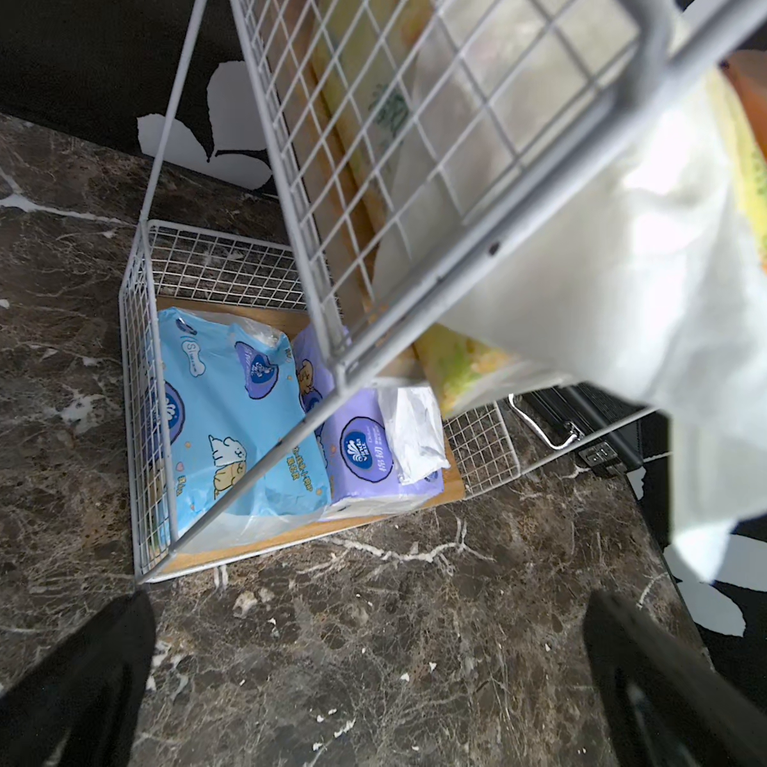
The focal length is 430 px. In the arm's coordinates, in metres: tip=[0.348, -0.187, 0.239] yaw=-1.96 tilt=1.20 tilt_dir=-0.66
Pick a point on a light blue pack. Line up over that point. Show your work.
Light blue pack: at (234, 424)
Where the gripper would land: (152, 680)
Offset right in the image ≈ -0.002 m
Offset up in the image ≈ 0.121 m
Image right, in the arm's axes = (cos(yaw), sin(yaw)) = (cos(-1.96), sin(-1.96)) = (-0.379, -0.925)
Image up, in the arm's axes = (-sin(yaw), cos(yaw)) = (0.925, -0.379)
Move = offset right · image right + offset up · image up = -0.002 · (-0.379, -0.925) + 0.121 · (0.925, -0.379) = (0.113, -0.044) m
Goal = tip + move = (0.348, -0.187) + (0.113, -0.044) = (0.461, -0.231) m
Distance to move = √(0.113² + (-0.044)²) = 0.121 m
Lined up already (within 0.02 m)? 0.121 ≥ 0.02, so no
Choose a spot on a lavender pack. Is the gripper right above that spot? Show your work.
Lavender pack: at (361, 451)
Where the gripper would land: (152, 680)
Offset right in the image ≈ 0.085 m
Offset up in the image ≈ 0.123 m
Image right, in the arm's axes = (cos(yaw), sin(yaw)) = (cos(-1.96), sin(-1.96)) = (-0.379, -0.925)
Image up, in the arm's axes = (-sin(yaw), cos(yaw)) = (0.925, -0.379)
Move = offset right · image right + offset up · image up = 0.085 · (-0.379, -0.925) + 0.123 · (0.925, -0.379) = (0.082, -0.125) m
Goal = tip + move = (0.348, -0.187) + (0.082, -0.125) = (0.430, -0.312) m
Distance to move = √(0.082² + (-0.125)²) = 0.149 m
Lined up (within 0.02 m)? 0.149 ≥ 0.02, so no
